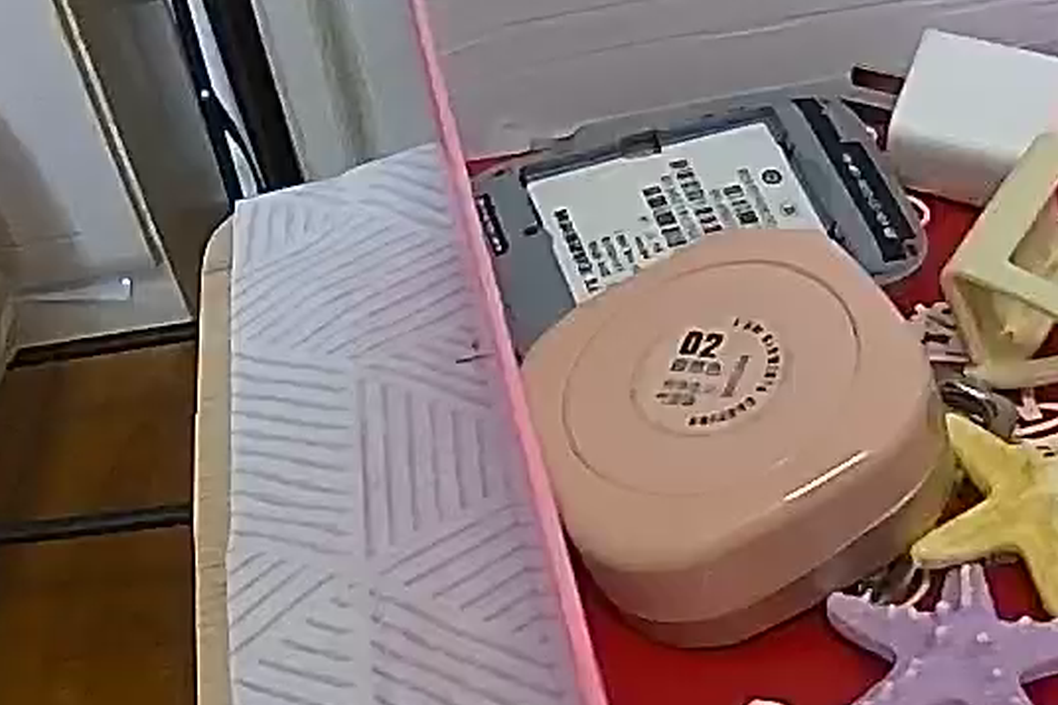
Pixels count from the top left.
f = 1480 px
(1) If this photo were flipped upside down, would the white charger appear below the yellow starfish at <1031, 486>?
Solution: Yes.
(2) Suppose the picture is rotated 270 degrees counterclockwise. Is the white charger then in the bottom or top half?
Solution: Bottom.
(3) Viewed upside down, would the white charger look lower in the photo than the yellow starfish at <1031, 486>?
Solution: Yes.
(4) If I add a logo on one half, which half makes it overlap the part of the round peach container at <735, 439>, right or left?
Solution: Right.
